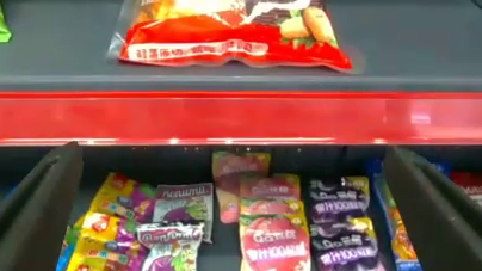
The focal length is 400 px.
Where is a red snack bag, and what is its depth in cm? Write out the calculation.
Position in the image: (235, 7)
Endpoints: (124, 6), (326, 12)
Span in the image = √((326 - 124)² + (12 - 6)²) = 202 px
Physical span ≈ 15.5 cm
Distance from the camera = focal length · physical span / span in the image = 400 · 15.5 / 202 = 30.7 cm
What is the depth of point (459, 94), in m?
0.290
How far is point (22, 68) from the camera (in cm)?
29.6
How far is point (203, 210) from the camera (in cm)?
69.9
